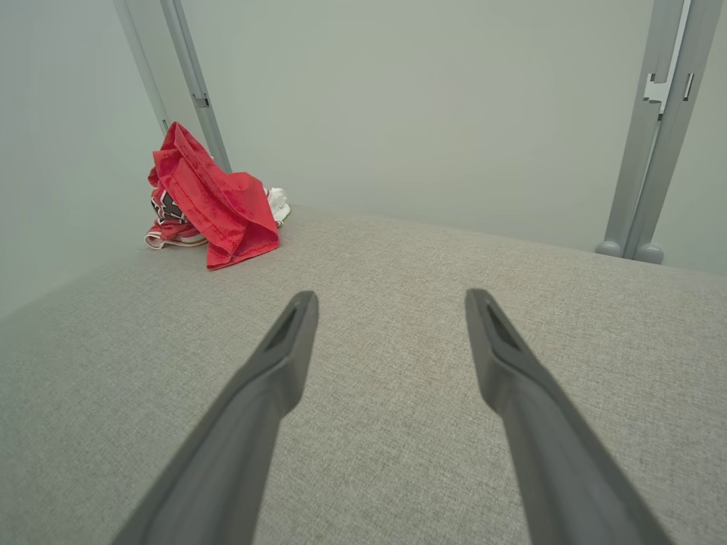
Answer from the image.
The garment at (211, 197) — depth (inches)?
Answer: 15.8 in
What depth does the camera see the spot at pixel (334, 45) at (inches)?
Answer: 24.7 in
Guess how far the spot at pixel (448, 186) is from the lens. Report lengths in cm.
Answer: 65.8 cm
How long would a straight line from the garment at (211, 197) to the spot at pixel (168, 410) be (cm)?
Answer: 23.3 cm
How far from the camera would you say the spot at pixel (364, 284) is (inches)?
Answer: 13.0 in
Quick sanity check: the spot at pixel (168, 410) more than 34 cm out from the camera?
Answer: No
